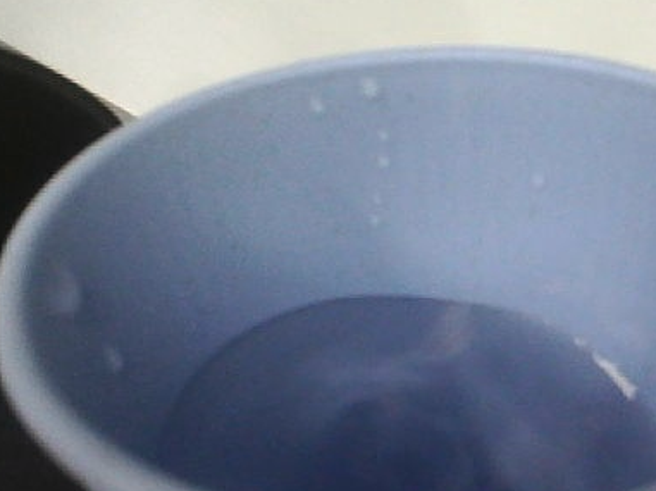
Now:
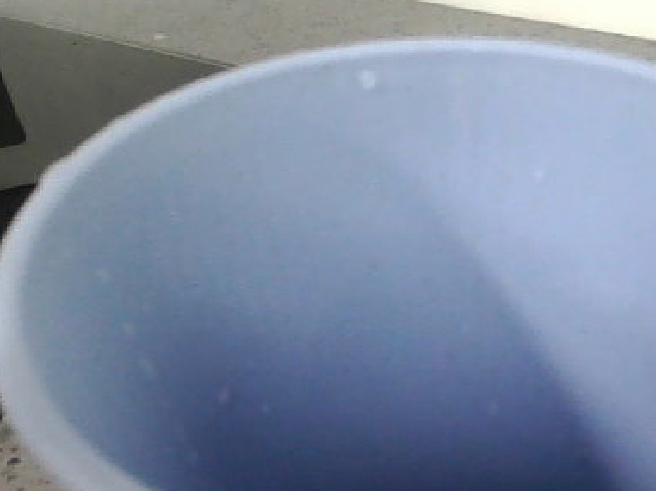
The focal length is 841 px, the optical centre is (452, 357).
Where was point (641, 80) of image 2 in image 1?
moved
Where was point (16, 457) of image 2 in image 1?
out of view
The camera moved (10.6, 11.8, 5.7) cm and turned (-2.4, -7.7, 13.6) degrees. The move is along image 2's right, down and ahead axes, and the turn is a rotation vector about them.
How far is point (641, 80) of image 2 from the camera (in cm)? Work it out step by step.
In image 1: it moved, so can't triangulate
Depth ~ 9.8 cm
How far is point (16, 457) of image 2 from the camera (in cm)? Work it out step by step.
In image 1: out of view, so can't triangulate
Depth ~ 20.3 cm
